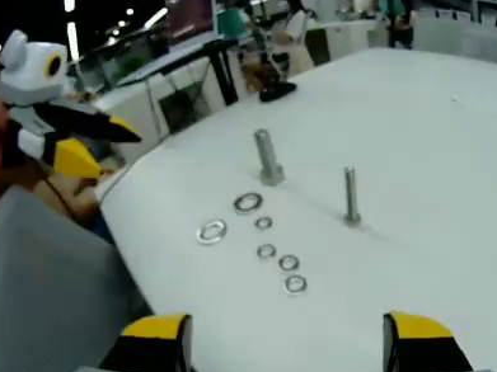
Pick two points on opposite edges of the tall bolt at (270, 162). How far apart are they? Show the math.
Physical size ≈ 7.0 cm
Endpoints: (265, 129), (274, 186)
Apparent size = √((274 − 265)² + (186 − 129)²) = 58 px
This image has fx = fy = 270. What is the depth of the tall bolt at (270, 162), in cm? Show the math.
Distance = focal length × physical size ÷ apparent size = 270 × 7.0 ÷ 58 = 32.6 cm
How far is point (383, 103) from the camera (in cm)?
47.0
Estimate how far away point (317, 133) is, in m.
0.42
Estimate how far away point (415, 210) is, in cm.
24.3
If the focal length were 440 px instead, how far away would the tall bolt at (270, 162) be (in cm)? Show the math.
Distance = focal length × physical size ÷ apparent size = 440 × 7.0 ÷ 58 = 53.1 cm
